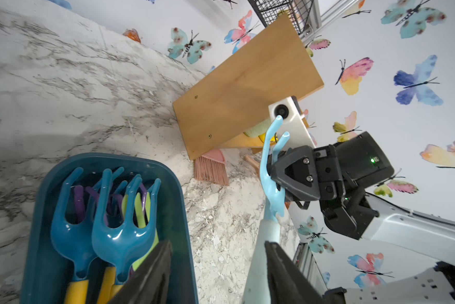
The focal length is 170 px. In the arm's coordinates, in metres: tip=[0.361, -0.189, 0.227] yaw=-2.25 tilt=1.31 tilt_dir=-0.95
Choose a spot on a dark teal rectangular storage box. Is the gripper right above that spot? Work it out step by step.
Dark teal rectangular storage box: at (49, 269)
Spot straight below the gripper: (91, 285)
Offset right in the picture ≈ -0.046 m
Offset up in the picture ≈ 0.009 m
Picture right, in the arm's axes = (cos(yaw), sin(yaw)) = (cos(-2.25), sin(-2.25)) = (-0.628, -0.778)
Picture up, in the arm's axes = (-sin(yaw), cos(yaw)) = (0.778, -0.628)
Move = offset right × picture right + offset up × picture up = -0.046 × (-0.628, -0.778) + 0.009 × (0.778, -0.628) = (0.036, 0.030) m
Target = tip + move = (0.361, -0.189) + (0.036, 0.030) = (0.397, -0.159) m
Length of the move = √(0.036² + 0.030²) = 0.047 m
Lined up (within 0.02 m)? 0.047 ≥ 0.02, so no
